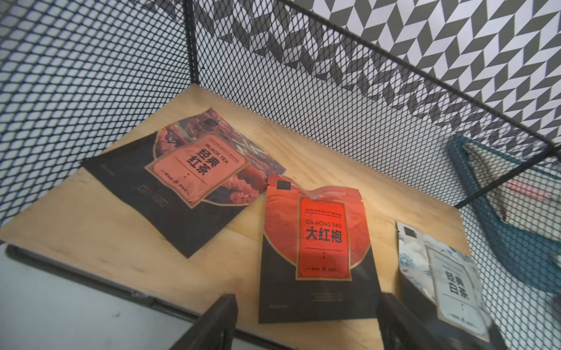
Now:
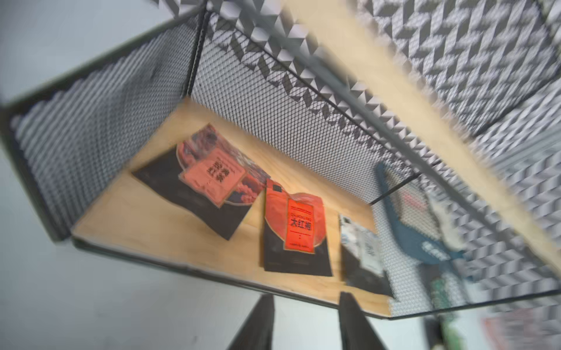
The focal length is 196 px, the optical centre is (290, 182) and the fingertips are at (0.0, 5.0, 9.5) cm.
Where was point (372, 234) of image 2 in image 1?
[460, 256]
